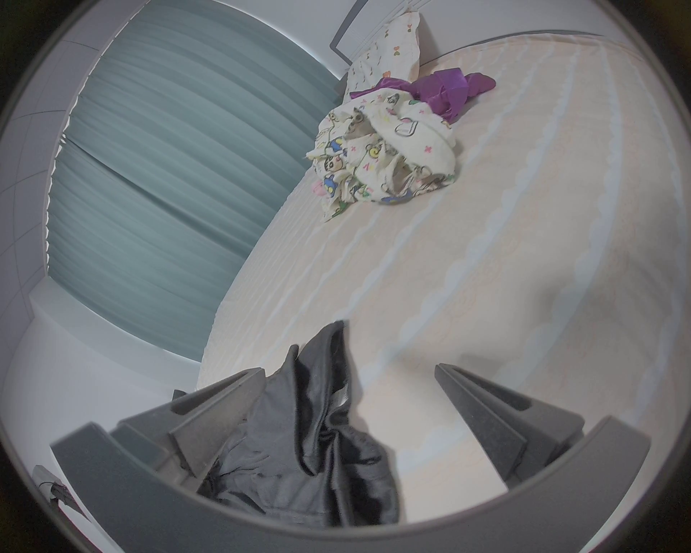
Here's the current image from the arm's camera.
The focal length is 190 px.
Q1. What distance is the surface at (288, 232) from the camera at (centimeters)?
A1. Depth: 59.6 cm.

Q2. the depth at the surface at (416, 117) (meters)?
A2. The depth is 0.171 m.

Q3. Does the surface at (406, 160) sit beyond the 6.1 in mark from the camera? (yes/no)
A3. Yes

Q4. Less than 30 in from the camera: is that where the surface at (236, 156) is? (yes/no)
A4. No

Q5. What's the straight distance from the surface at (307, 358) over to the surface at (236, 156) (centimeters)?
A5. The distance is about 154.8 cm.

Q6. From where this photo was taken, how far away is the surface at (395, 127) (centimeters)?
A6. Approximately 16.5 cm.

